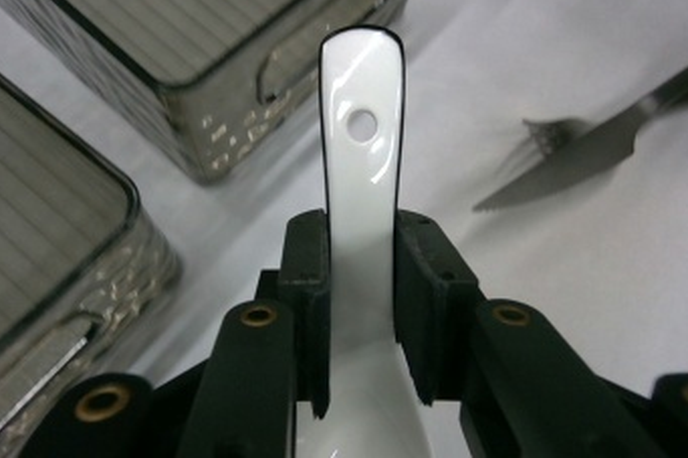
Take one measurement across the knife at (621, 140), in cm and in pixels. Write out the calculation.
Physical size ≈ 1.9 cm
Edge pixels: (610, 120), (629, 153)
Apparent size = √((629 - 610)² + (153 - 120)²) = 38 px
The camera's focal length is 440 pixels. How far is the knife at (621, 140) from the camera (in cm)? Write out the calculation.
Depth = focal length × physical size / apparent size = 440 × 1.9 / 38 = 22.0 cm
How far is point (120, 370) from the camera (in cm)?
16.9
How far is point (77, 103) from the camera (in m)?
0.202
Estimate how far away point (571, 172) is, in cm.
19.6
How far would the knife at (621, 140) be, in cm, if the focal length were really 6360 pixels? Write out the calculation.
Depth = focal length × physical size / apparent size = 6360 × 1.9 / 38 = 318.0 cm
